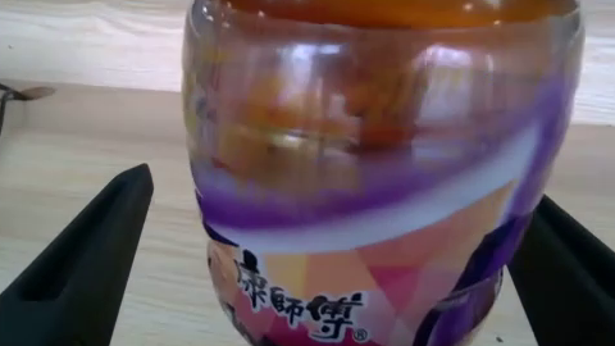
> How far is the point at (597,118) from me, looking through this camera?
42.3 cm
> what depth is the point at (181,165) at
36.2 cm
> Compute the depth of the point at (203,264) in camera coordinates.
25.9 cm
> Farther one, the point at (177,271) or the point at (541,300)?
The point at (177,271)
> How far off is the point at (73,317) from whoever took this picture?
7.3 cm
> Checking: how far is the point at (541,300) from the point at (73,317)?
9.7 cm
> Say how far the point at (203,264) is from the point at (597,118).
39.9 cm
